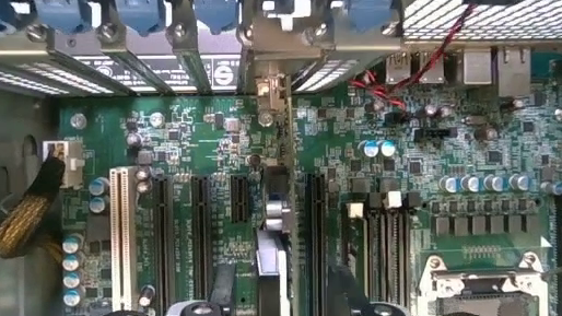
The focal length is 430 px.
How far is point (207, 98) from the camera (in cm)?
23.3
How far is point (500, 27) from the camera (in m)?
0.178
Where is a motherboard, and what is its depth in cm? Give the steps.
Location: (432, 194)
Edge pixels: (65, 259), (557, 211)
Size in the image = √((557 - 65)² + (259 - 211)²) = 494 px
Real size ≈ 27.3 cm
Distance from the camera = focal length × real size / size in the image = 430 × 27.3 / 494 = 23.8 cm
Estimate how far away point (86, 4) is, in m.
0.115
